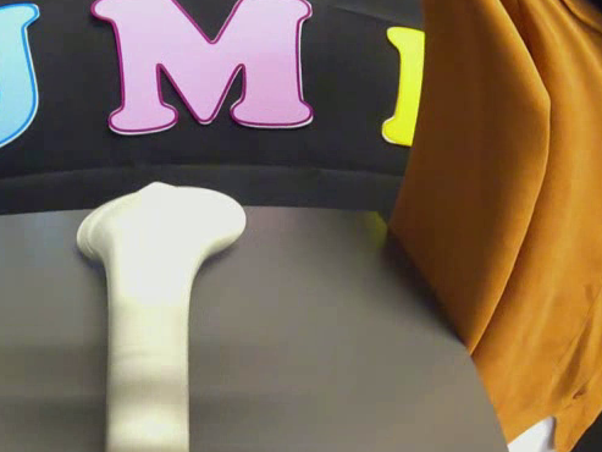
Operator: Estimate how far the surface at (348, 308) lies from the surface at (392, 415) in the physical scene. Answer in cm.
Robot: 9.5 centimetres.
Operator: Next, the distance between the surface at (435, 409) and the surface at (364, 199). Answer in cm.
Robot: 71.2 centimetres.
Operator: depth from camera for the surface at (364, 199)
Answer in cm.
Robot: 89.1 centimetres.
Operator: I'd like the distance from the camera to the surface at (435, 409). Answer in cm.
Robot: 20.5 centimetres.
Operator: How much distance separates the camera from the surface at (392, 415) in cm?
Robot: 19.9 centimetres.
Operator: distance from camera to the surface at (191, 47) in cm?
Robot: 61.5 centimetres.
Operator: Tell me how far it is between the surface at (486, 380) and the surface at (200, 306). Answer in cm.
Robot: 23.9 centimetres.
Operator: In this picture, how far from the camera is the surface at (348, 308) in cm?
Robot: 27.5 centimetres.
